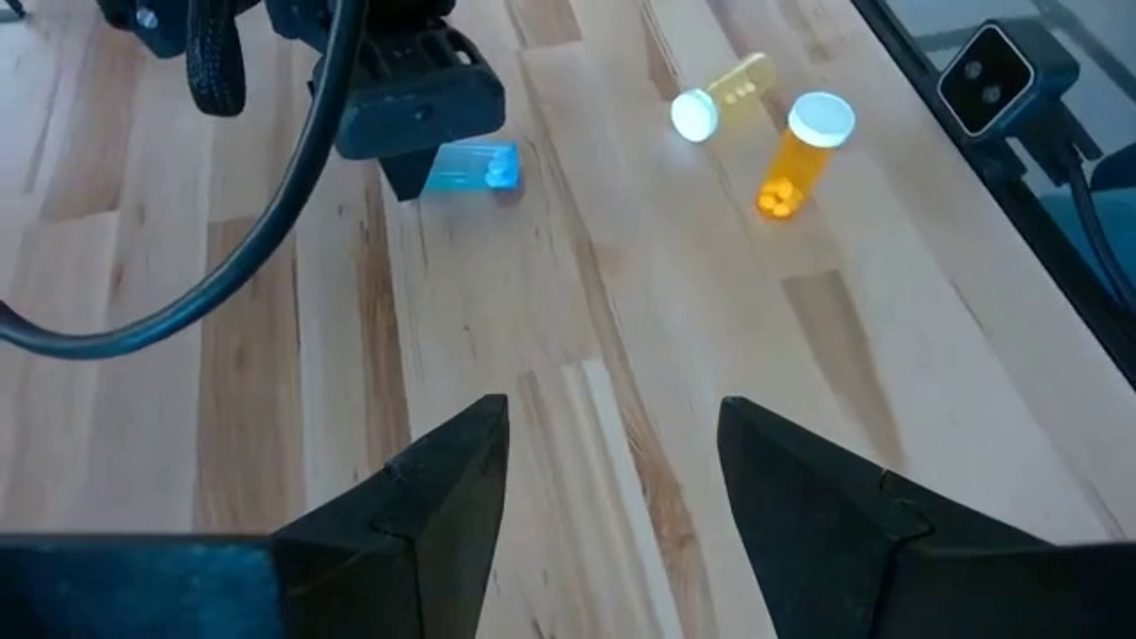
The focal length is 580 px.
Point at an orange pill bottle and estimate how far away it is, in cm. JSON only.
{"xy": [822, 116], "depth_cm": 24.8}
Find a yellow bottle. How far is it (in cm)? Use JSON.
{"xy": [748, 80], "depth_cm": 32.5}
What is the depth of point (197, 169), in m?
0.306
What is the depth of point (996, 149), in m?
0.307
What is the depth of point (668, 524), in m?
0.229
